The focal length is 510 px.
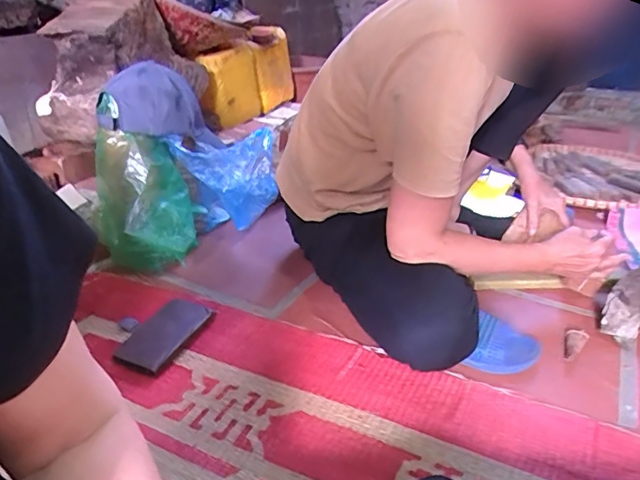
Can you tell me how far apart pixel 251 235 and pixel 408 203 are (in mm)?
457

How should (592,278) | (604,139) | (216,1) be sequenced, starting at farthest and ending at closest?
(604,139), (216,1), (592,278)

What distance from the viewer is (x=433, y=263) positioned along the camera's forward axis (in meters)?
0.72

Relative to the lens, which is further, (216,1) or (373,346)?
(216,1)

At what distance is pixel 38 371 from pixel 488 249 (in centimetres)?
63.6

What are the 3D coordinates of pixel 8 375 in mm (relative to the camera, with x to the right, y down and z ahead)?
(-150, 65, 244)

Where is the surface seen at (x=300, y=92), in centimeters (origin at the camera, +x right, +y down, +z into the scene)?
(-5.6, -41.6, 143.6)

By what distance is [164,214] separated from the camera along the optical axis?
34.30 inches

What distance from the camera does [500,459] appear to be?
58.1 cm

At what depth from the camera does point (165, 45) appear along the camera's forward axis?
102.0cm

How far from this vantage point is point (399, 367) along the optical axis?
70.8cm

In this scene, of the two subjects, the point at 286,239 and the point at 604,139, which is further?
the point at 604,139

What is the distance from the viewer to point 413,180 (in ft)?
2.17

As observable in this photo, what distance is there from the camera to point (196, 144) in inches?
35.61

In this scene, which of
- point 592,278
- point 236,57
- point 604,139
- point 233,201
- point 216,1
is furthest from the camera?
point 604,139

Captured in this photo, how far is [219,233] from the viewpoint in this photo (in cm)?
106.1

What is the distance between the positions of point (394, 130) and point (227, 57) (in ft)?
2.12

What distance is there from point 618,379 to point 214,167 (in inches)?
28.25

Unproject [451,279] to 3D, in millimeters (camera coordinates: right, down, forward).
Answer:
(181, 55, 698)

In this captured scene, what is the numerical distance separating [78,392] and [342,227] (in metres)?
0.58

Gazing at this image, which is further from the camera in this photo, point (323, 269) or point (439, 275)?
point (323, 269)

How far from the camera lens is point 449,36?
0.55 m

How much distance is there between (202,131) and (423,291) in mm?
503
